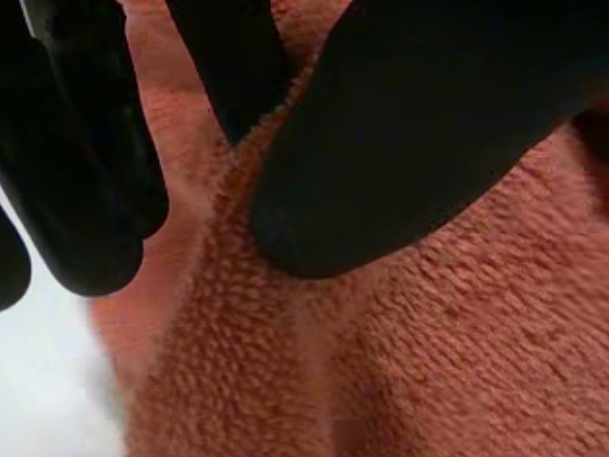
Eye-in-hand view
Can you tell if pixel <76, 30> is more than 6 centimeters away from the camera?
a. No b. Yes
b.
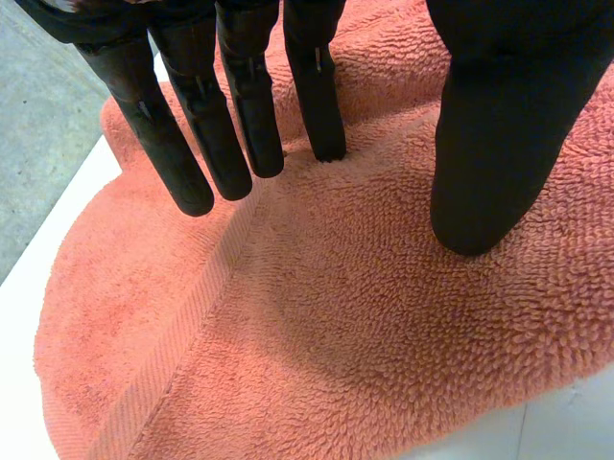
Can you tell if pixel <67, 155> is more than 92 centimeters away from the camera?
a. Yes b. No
b.
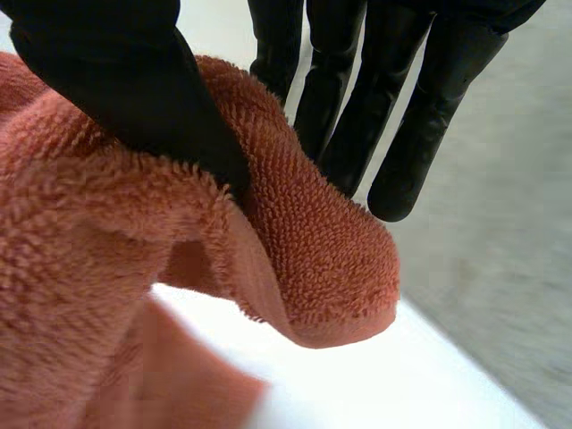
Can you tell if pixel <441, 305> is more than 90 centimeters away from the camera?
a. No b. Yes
a.
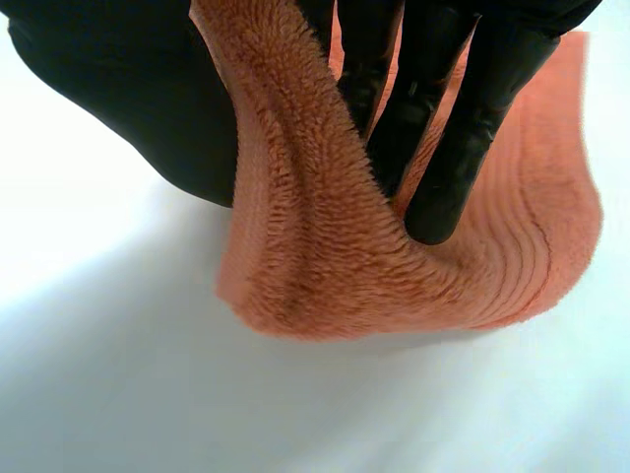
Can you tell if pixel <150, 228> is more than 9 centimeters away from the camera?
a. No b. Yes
b.
